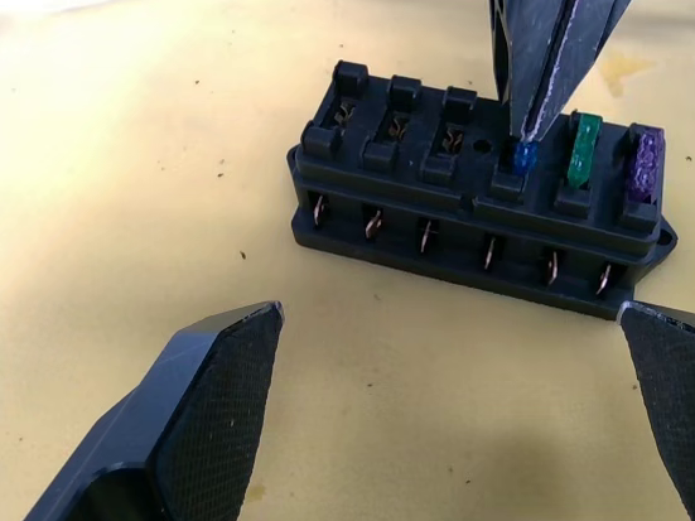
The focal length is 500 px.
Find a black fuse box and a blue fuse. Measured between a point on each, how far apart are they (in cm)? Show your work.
Black fuse box: pixel (408, 184), depth ≈ 12.1 cm
Blue fuse: pixel (525, 154), depth ≈ 12.2 cm
Gap in the image plane ≈ 3.0 cm
Depth gap = 12.2 − 12.1 = 0.1 cm
Straight-line distance = √(gap in the image plane² + depth gap²) = √(3.0² + 0.1²) = 3.0 cm
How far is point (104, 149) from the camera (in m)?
0.161
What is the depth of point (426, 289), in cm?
13.7
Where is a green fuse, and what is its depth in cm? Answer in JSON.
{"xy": [589, 122], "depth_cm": 12.3}
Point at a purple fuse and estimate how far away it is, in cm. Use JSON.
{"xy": [643, 172], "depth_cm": 11.8}
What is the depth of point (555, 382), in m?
0.122
